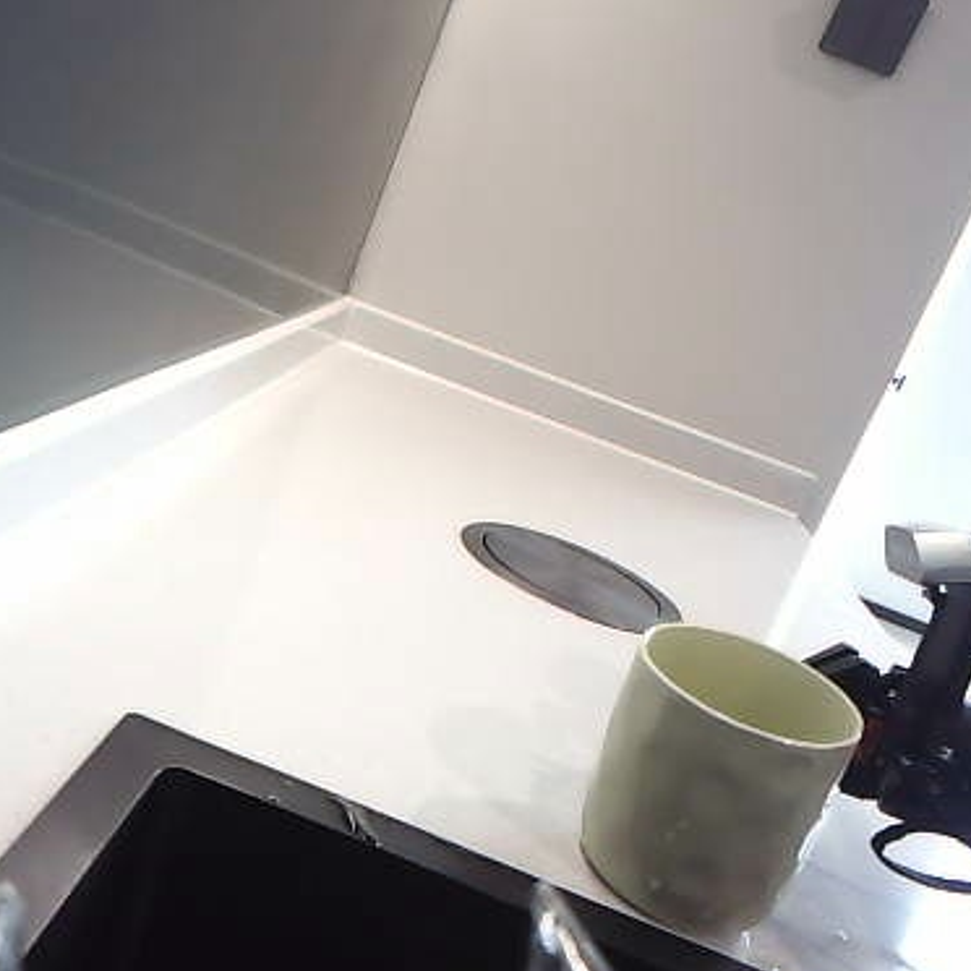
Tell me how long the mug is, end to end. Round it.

5 inches.

